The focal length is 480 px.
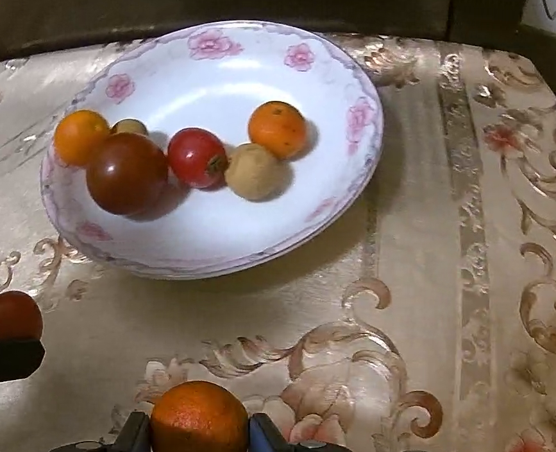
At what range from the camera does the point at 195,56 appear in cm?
29.1

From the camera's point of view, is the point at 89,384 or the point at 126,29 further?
the point at 126,29

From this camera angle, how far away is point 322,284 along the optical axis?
22.0 centimetres

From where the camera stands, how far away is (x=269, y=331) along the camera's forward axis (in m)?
0.210

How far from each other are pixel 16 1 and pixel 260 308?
0.298m

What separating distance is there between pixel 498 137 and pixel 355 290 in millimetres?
134

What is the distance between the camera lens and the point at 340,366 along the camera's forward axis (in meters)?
0.197

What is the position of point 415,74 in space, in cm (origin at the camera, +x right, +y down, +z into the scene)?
(9.0, -10.0, 28.9)

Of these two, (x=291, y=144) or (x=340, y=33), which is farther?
(x=340, y=33)

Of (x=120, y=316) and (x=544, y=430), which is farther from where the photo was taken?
(x=120, y=316)

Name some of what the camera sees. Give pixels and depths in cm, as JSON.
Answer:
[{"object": "orange", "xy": [199, 430], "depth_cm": 12.0}]

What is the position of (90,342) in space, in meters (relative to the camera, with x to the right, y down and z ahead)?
(-0.092, 0.056, 0.215)

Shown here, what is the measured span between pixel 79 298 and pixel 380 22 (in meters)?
0.253

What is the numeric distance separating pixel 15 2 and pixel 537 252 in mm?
385

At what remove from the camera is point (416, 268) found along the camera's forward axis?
0.720ft

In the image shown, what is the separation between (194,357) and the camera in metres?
0.206

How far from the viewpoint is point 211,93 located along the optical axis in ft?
0.935

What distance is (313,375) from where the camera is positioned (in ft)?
0.645
